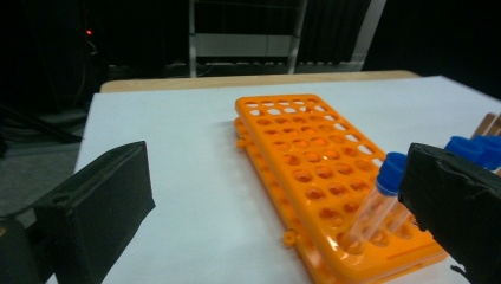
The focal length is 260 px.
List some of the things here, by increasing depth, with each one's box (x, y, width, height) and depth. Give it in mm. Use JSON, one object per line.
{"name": "blue capped test tube", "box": [339, 153, 67, 101], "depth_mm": 171}
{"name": "orange test tube rack", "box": [235, 95, 213, 188], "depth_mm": 235}

